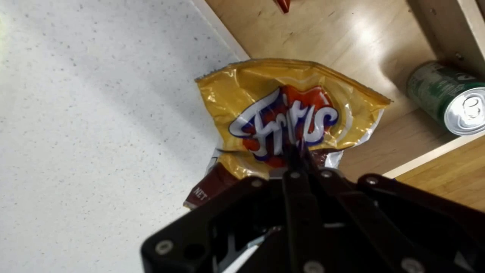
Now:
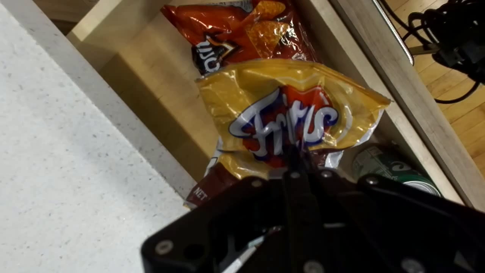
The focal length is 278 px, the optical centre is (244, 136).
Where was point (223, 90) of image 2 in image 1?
moved
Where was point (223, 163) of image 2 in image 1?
moved
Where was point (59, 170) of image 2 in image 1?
[167, 82]
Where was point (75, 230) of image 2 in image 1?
[179, 137]
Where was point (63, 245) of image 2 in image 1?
[168, 150]
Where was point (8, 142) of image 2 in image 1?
[123, 56]
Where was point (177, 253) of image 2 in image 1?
on the gripper
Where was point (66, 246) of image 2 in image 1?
[171, 151]
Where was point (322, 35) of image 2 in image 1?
out of view
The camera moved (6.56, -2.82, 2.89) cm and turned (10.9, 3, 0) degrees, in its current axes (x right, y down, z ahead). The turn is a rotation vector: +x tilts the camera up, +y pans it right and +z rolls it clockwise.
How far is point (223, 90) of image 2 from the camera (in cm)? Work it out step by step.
Match in image 1: it moved, so can't triangulate
Estimated depth ≈ 16.7 cm
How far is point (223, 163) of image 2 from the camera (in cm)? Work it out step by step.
Match in image 1: it moved, so can't triangulate
Estimated depth ≈ 17.7 cm
